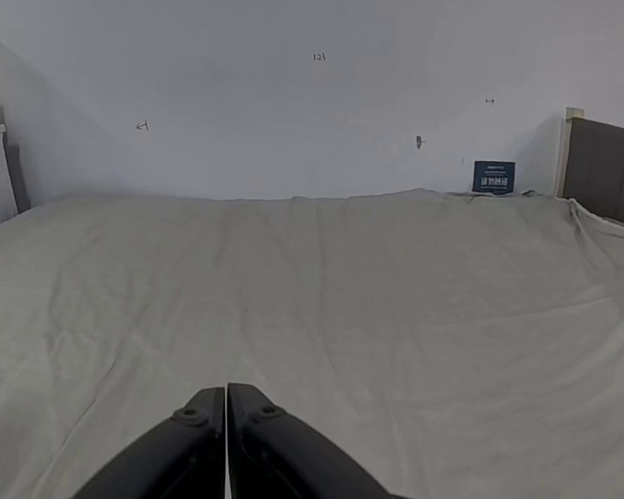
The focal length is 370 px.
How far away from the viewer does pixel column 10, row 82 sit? Maybe 1068 millimeters.
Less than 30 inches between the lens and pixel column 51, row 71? no
